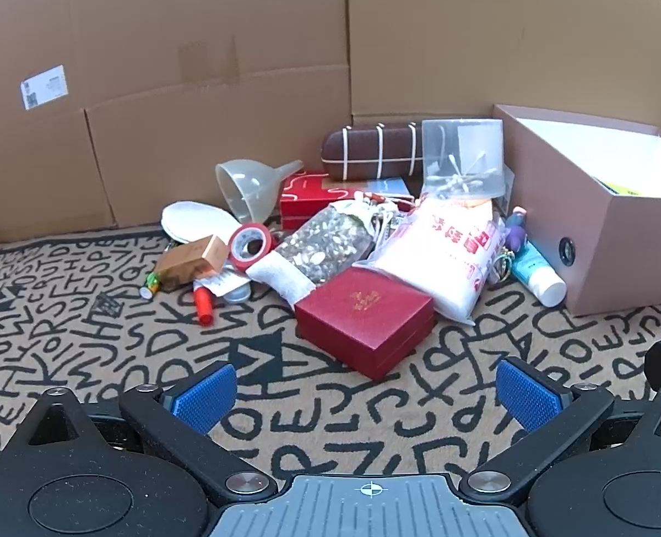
For the surface at [364, 282] versus the surface at [190, 298], closer to the camera is the surface at [364, 282].
The depth of the surface at [612, 377] is 252 millimetres.
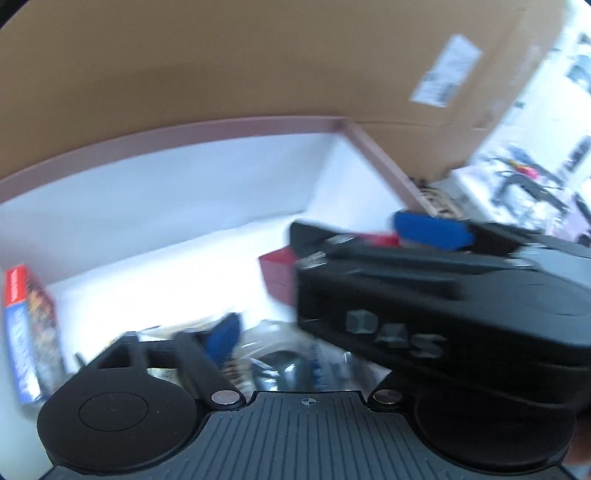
For the surface at [382, 96] versus the surface at [97, 195], closer to the camera is the surface at [97, 195].
The depth of the surface at [164, 188] is 151 millimetres.
